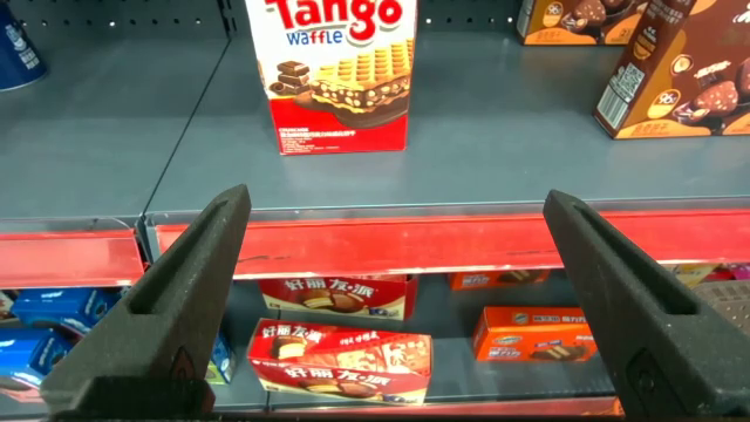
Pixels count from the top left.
Can you tell me which is farther away, the cup noodle @ (x=677, y=87) or the wafer box @ (x=543, y=334)? Reply in plain English. Answer: The farther one is the wafer box.
Let me know the length of the waffle box @ (x=355, y=363). Report lengths in meters. Reply in plain English. Answer: It's 0.224 metres long.
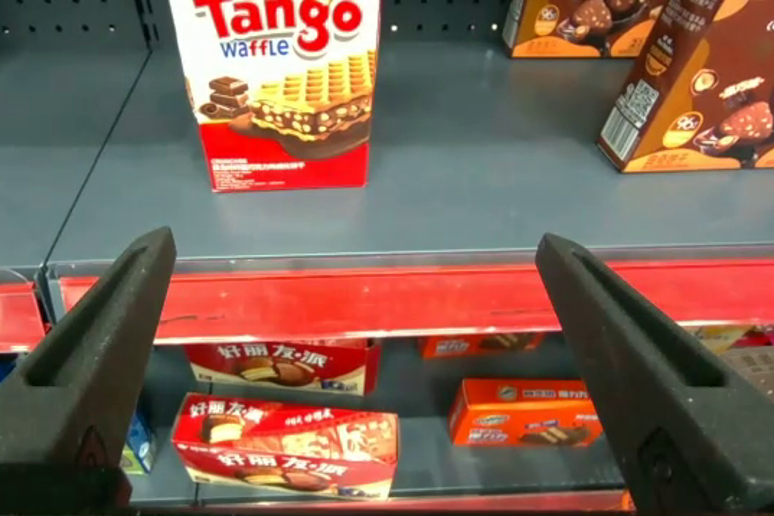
Can you tell me which is farther away, the waffle box @ (x=304, y=448) or the cup noodle @ (x=698, y=117)? Reply in plain English. Answer: The farther one is the waffle box.
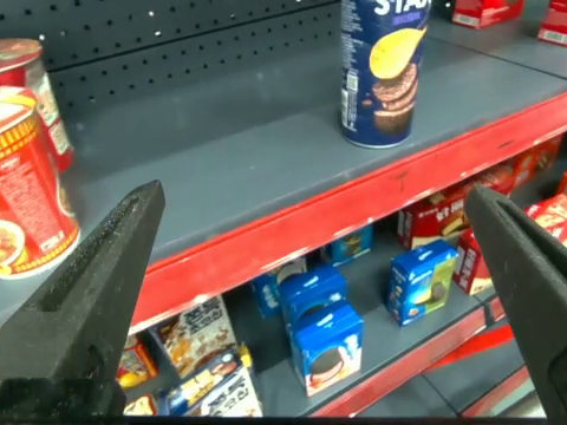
Can you tell me which is farther away, the chip can @ (x=383, y=23) or the cup noodle @ (x=559, y=214)? Reply in plain English. Answer: The farther one is the cup noodle.
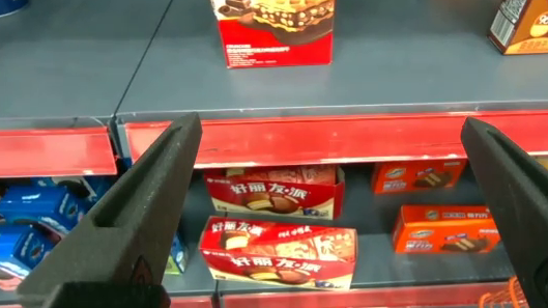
Can you tell me which is farther away, the can or the waffle box @ (x=281, y=254)? Reply in plain English. Answer: The farther one is the waffle box.
